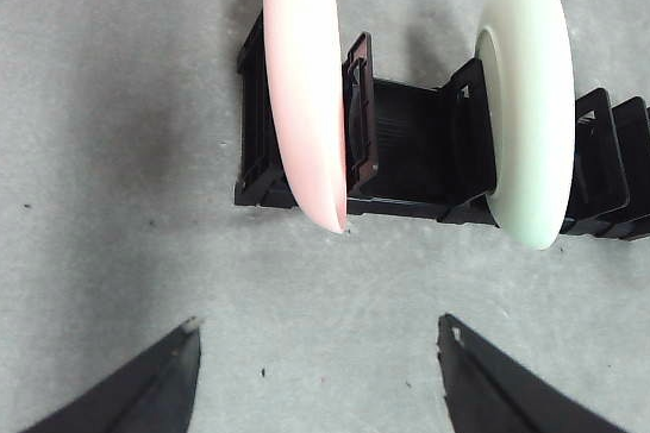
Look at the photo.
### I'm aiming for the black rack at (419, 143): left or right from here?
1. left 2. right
2.

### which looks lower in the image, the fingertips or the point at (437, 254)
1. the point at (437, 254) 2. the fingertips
2.

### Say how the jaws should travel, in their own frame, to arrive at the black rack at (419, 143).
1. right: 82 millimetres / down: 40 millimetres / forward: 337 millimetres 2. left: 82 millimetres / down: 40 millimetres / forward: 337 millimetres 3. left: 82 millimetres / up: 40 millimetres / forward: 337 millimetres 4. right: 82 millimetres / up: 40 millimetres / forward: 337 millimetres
1.

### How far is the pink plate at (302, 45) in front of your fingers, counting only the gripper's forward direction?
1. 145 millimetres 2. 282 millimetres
1.

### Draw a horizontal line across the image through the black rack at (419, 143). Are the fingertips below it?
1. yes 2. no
1.

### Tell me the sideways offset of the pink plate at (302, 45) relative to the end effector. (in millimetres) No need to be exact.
Left: 9 millimetres

